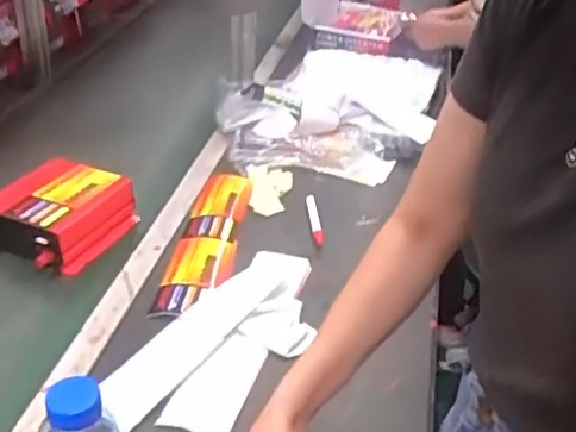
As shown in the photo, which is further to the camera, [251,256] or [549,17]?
[251,256]

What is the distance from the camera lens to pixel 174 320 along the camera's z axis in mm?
910

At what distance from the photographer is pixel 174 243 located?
1046 mm

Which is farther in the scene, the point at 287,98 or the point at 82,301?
the point at 287,98

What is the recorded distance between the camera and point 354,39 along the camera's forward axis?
156.5cm

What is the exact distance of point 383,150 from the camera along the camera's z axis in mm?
1272

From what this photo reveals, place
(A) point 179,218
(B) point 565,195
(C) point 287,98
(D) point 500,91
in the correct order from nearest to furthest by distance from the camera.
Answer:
1. (B) point 565,195
2. (D) point 500,91
3. (A) point 179,218
4. (C) point 287,98

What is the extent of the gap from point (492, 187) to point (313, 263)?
0.510m

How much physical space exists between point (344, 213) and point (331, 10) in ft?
2.602

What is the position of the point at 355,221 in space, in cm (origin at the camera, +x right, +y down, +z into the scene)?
(10.4, 0.9, 112.6)

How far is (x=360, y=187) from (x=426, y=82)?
0.484 meters

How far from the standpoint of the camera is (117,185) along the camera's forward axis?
103.4 centimetres

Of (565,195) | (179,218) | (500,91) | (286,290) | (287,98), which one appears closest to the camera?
(565,195)

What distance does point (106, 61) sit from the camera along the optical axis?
5.782 feet

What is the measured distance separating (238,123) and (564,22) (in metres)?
0.865

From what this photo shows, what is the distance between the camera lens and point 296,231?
3.574 ft

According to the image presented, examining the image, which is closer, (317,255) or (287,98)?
(317,255)

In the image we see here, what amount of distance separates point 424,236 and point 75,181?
600mm

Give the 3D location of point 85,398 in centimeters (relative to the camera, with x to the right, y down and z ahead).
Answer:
(-14.9, 13.4, 54.0)

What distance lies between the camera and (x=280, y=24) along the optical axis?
5.325ft

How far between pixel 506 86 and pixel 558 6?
63 millimetres

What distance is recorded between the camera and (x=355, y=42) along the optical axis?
156.5cm

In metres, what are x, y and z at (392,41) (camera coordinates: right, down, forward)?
(0.227, -0.381, 1.582)
